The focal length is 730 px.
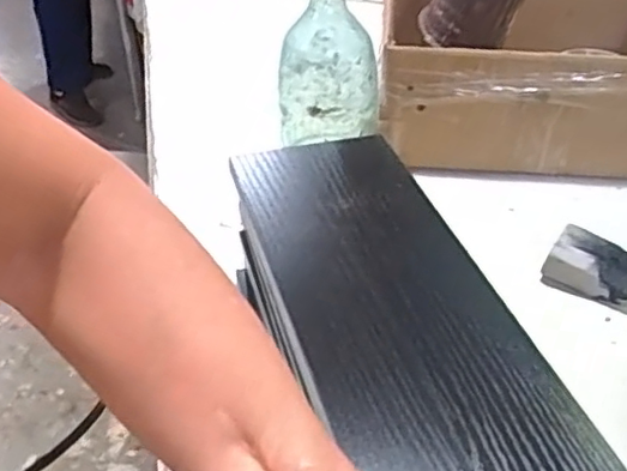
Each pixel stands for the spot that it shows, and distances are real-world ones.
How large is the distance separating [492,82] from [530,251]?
0.537ft

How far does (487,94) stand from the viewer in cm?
68.0

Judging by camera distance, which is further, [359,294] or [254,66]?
[254,66]

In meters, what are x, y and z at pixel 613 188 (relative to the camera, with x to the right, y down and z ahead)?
(0.295, -0.046, 0.702)

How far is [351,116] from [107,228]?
0.412 metres

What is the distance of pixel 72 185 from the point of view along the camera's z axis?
0.285m

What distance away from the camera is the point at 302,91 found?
0.707 meters

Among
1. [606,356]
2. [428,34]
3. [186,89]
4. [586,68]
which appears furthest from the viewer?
[186,89]

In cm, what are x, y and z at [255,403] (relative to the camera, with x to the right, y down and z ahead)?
(-2.1, 6.2, 27.2)

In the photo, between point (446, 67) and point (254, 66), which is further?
point (254, 66)

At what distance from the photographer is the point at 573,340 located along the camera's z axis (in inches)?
22.41

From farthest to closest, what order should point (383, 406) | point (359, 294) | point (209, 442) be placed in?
point (359, 294) > point (383, 406) > point (209, 442)

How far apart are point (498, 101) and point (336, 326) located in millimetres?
367

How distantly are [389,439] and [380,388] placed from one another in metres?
0.030

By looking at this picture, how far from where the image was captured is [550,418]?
343mm

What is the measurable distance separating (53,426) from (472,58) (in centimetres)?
132.2

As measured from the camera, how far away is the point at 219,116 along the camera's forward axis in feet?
5.505

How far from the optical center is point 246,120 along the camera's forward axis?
5.253 feet

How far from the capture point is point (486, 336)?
1.256 feet

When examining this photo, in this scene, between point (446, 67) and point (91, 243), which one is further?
point (446, 67)

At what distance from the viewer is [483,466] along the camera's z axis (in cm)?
32.5

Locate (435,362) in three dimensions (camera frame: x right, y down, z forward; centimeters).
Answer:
(6.3, 6.5, 37.1)

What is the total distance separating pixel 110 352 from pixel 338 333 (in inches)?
5.98
